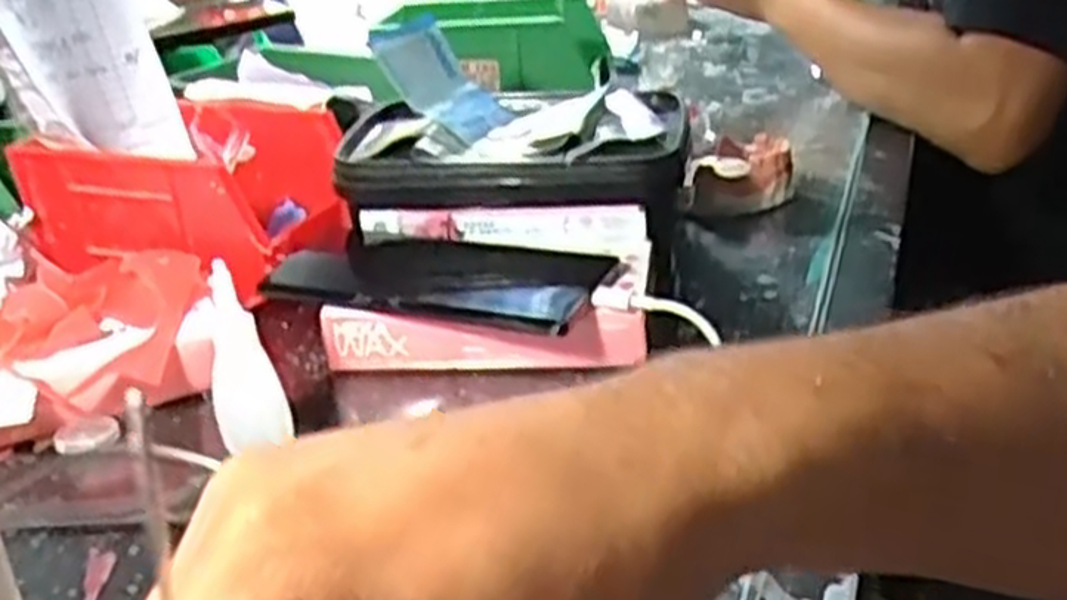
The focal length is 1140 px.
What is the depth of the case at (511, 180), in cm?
62.4
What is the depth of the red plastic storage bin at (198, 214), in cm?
64.1
